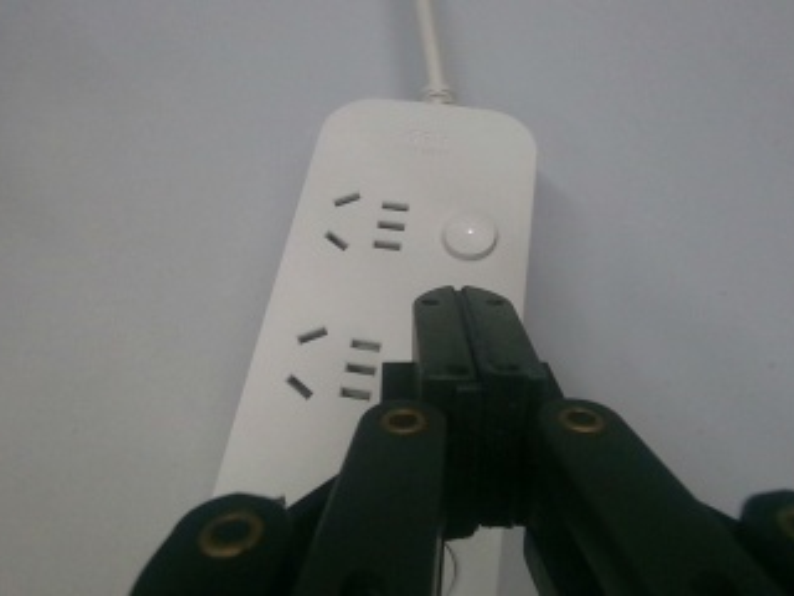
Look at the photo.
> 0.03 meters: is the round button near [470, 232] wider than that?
no
